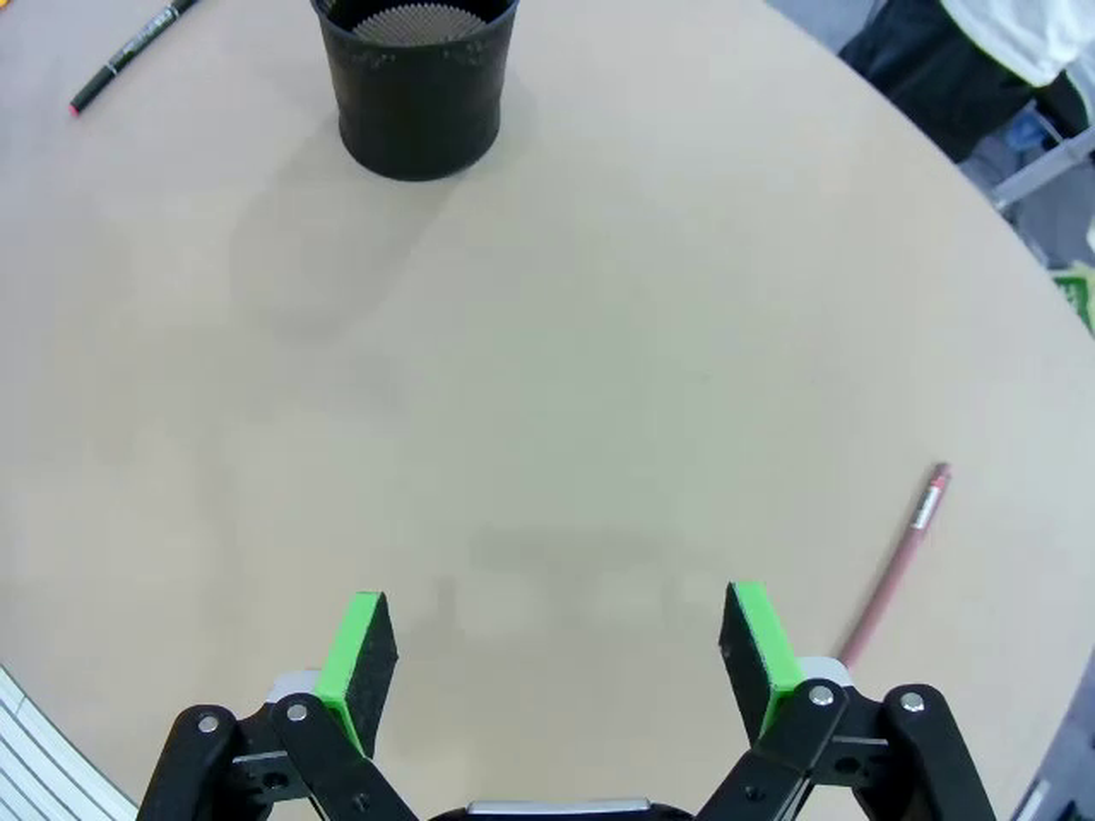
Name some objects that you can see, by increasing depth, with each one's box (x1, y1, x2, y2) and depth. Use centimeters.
1. black pen holder: [313, 0, 518, 181]; 21.5 cm
2. black marker pen: [68, 0, 197, 116]; 26.2 cm
3. pink pencil: [838, 464, 951, 669]; 28.6 cm

